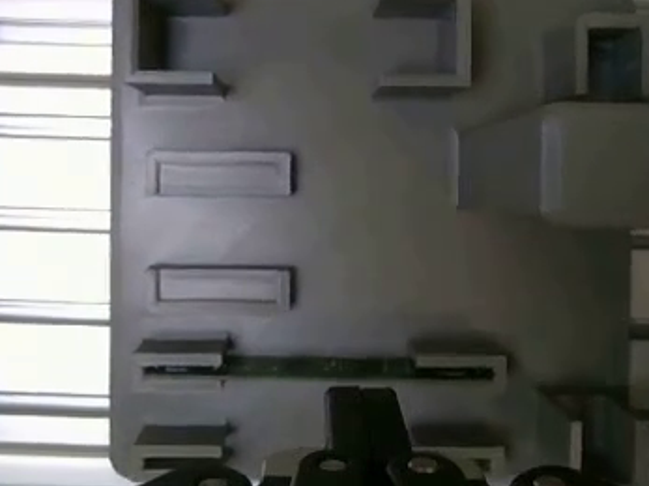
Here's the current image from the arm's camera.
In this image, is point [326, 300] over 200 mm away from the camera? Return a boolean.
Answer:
true
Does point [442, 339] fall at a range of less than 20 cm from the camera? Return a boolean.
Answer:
false
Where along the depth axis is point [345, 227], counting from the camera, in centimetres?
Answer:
30.4 cm
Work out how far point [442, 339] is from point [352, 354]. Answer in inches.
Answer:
1.5 in
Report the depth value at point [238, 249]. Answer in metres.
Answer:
0.304 m
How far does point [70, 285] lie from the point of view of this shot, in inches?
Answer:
12.3 in
